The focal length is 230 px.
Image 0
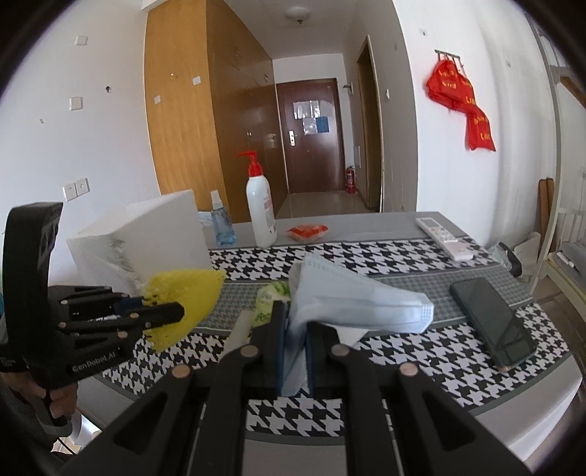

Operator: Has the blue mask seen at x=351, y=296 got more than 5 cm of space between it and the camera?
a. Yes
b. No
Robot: a. Yes
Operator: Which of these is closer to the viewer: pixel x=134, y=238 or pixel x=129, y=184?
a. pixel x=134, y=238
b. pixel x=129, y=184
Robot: a. pixel x=134, y=238
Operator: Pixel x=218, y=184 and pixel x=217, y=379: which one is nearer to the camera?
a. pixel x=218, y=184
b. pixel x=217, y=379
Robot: b. pixel x=217, y=379
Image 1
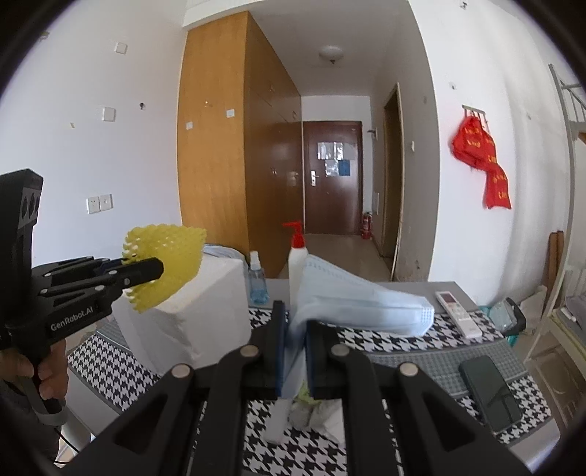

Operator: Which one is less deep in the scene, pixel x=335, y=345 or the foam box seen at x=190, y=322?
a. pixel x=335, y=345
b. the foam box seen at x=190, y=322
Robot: a. pixel x=335, y=345
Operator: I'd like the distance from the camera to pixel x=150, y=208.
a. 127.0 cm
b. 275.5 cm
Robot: a. 127.0 cm
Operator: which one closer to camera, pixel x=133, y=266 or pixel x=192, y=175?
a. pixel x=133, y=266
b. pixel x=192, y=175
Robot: a. pixel x=133, y=266
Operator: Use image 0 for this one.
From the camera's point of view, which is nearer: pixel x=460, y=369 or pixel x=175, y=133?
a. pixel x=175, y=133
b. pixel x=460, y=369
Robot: b. pixel x=460, y=369
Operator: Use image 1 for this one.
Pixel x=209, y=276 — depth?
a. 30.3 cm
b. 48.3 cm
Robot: a. 30.3 cm
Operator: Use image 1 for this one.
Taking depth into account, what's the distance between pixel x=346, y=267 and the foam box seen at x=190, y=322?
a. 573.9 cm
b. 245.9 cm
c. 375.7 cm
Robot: b. 245.9 cm
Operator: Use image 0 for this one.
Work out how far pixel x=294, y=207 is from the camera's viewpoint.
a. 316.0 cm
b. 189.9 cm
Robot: a. 316.0 cm
